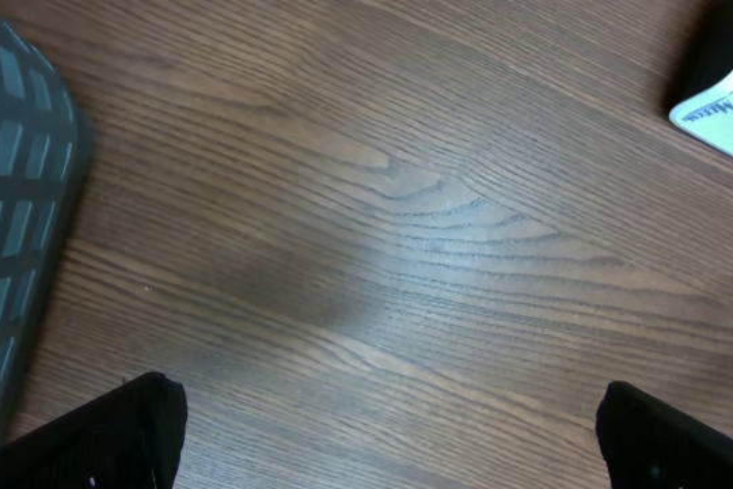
The gripper, to aim squarely at the grey basket at pixel (22,140), must move in the image up.
Relative to my fingers, the grey basket at pixel (22,140) is on my left.
Looking down the gripper's axis, the fingertips are behind the grey basket at pixel (22,140) by 4.5 inches.
